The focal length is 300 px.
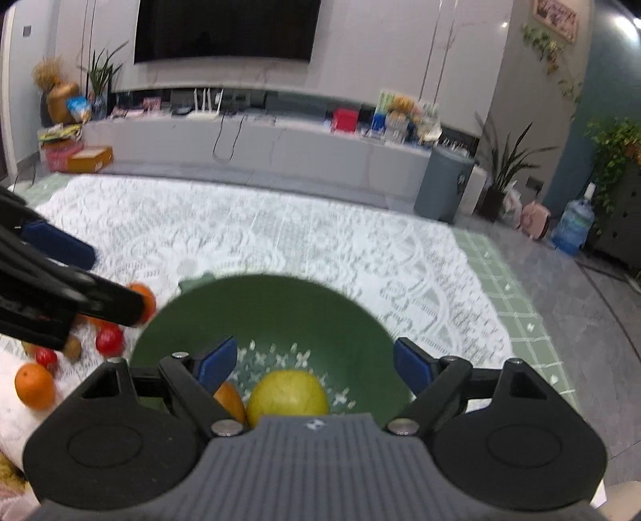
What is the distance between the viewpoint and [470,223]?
168.8 centimetres

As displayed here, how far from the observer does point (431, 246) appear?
526 mm

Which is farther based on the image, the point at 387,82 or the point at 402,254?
the point at 387,82

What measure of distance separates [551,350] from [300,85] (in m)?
1.865

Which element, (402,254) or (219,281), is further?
(402,254)

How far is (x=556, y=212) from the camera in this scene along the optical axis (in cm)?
188.9

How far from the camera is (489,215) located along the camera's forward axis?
70.39 inches

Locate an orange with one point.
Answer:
[34, 384]

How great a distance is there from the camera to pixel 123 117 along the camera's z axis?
5.075 feet

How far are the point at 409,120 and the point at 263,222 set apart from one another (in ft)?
5.167

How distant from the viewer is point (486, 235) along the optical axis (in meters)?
1.617

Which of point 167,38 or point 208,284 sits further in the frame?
point 167,38

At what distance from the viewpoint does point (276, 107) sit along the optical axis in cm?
176.0

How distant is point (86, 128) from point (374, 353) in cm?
241.3

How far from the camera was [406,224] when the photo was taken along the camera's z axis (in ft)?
1.882

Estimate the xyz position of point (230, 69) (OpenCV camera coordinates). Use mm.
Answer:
(-545, -1278, 1554)

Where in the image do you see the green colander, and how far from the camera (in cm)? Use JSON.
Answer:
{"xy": [280, 312], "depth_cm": 27.7}

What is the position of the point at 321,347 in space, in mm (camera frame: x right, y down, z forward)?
(5, 75, 284)

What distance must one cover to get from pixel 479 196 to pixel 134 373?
2029 mm
